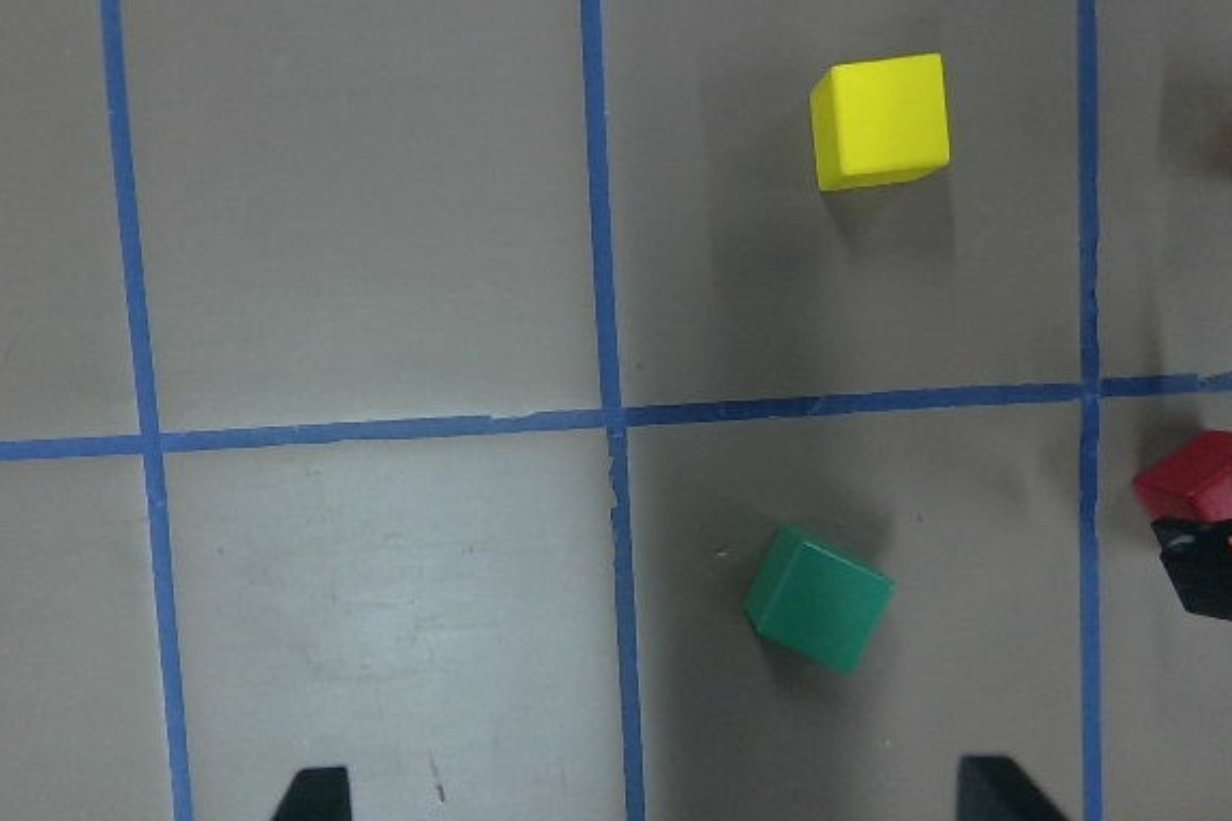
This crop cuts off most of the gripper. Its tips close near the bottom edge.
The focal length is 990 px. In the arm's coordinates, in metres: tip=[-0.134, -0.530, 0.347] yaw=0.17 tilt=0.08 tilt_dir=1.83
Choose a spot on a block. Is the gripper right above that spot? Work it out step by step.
Block: at (879, 116)
Where the gripper would land: (604, 511)
Error right in the image ≈ 0.125 m
Error up in the image ≈ 0.183 m
Image right, in the arm's axes = (cos(yaw), sin(yaw)) = (cos(0.17), sin(0.17)) = (0.986, 0.169)
Image up, in the arm's axes = (-sin(yaw), cos(yaw)) = (-0.169, 0.986)
Move = error right × image right + error up × image up = 0.125 × (0.986, 0.169) + 0.183 × (-0.169, 0.986) = (0.092, 0.202) m
Goal = tip + move = (-0.134, -0.530) + (0.092, 0.202) = (-0.042, -0.328) m
Length of the move = √(0.092² + 0.202²) = 0.222 m
Lined up (within 0.02 m)? 0.222 ≥ 0.02, so no
